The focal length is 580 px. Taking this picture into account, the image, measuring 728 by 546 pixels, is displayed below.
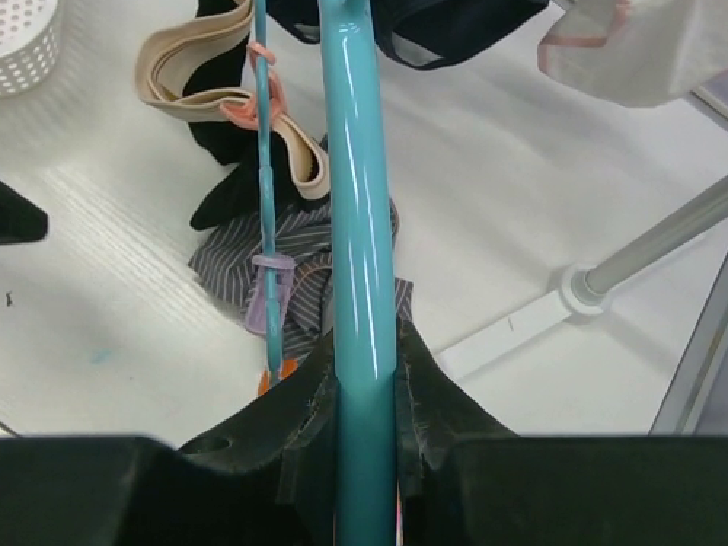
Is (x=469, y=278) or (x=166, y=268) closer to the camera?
(x=166, y=268)

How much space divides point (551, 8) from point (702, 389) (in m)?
0.468

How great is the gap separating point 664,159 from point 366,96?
63.1 centimetres

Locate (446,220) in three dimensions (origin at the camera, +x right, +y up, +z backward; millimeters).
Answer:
(81, 52, -564)

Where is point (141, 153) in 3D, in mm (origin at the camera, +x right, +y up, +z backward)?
(-200, 108, -527)

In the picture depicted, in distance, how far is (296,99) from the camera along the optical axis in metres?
0.572

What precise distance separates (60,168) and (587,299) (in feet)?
1.603

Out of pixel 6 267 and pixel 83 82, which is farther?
pixel 83 82

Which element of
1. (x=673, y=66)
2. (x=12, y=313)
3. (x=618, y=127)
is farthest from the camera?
(x=618, y=127)

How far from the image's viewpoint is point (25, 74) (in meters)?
0.489

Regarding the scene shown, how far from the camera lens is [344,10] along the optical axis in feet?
0.404

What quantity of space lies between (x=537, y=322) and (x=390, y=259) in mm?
449

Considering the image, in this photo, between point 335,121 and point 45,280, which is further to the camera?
point 45,280

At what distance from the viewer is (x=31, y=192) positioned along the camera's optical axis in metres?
0.500

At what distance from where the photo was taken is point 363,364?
0.106 m

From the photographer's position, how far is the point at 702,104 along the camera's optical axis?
2.217ft

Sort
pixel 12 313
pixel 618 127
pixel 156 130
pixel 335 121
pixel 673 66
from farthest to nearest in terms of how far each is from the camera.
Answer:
pixel 618 127 → pixel 156 130 → pixel 12 313 → pixel 673 66 → pixel 335 121

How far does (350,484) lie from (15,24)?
0.598 m

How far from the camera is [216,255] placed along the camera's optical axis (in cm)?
46.7

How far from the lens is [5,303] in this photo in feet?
1.547

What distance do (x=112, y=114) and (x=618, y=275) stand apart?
47.5cm

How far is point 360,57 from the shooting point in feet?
0.396

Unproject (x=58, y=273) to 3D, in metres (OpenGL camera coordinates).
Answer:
(-0.251, 0.000, -0.485)
